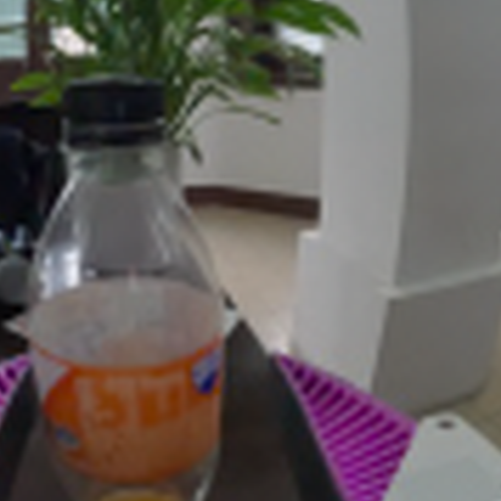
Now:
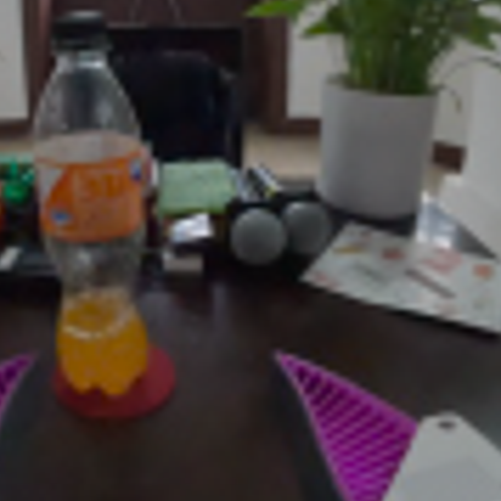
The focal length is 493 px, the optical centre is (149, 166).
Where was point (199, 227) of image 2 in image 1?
out of view
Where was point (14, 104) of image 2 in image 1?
out of view
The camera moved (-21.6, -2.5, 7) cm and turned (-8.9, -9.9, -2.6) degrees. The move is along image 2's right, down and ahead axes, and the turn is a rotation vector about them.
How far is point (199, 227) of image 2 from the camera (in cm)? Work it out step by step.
Match in image 1: out of view, so can't triangulate
Depth by eye ≈ 48.6 cm
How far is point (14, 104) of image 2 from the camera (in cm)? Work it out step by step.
Match in image 1: out of view, so can't triangulate
Depth by eye ≈ 354.7 cm
